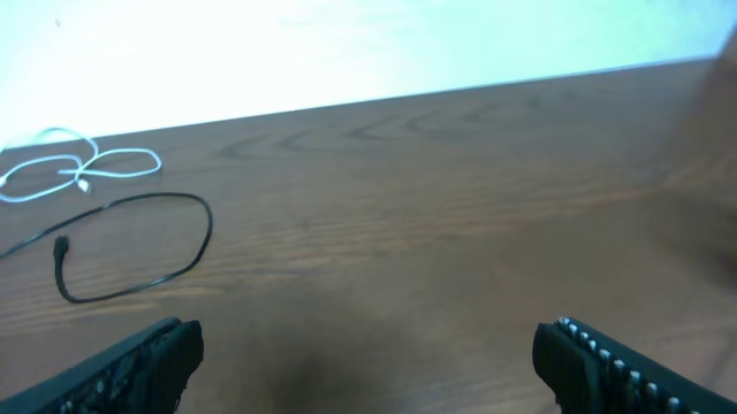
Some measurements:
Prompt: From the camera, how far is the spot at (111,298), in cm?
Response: 36.8

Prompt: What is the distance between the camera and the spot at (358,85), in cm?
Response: 64.9

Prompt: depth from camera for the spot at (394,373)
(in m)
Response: 0.321

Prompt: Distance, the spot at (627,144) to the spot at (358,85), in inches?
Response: 17.5

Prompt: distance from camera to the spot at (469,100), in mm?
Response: 681

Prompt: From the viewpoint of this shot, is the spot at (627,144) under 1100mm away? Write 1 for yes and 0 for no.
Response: 1

